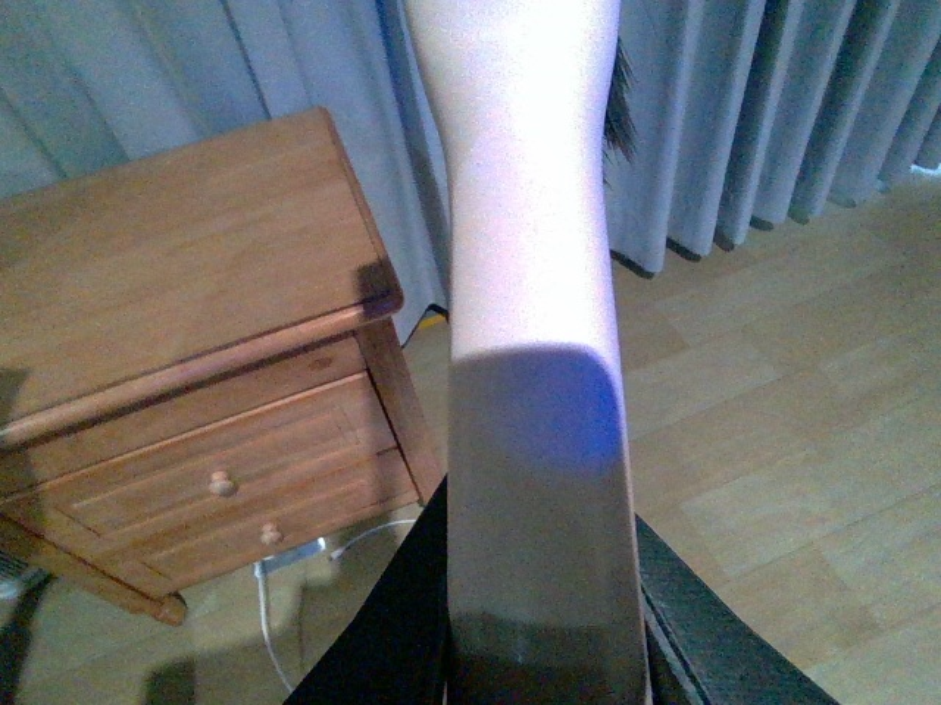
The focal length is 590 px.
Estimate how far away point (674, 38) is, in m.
0.874
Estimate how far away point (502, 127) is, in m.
0.086
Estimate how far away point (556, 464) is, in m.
0.070
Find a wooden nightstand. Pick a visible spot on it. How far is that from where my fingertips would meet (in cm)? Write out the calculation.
Where the fingertips would meet: pixel (516, 490), depth ≈ 10.0 cm
Wooden nightstand: pixel (210, 410), depth ≈ 55.0 cm
Forward = object depth - fingertip depth = 55.0 - 10.0 = 45.0 cm
Right of the fingertips ≈ -25.2 cm
Down from the fingertips ≈ 2.6 cm
Total distance = √(forward² + right² + down²) = √(45.0² + (-25.2)² + 2.6²) = 51.6 cm
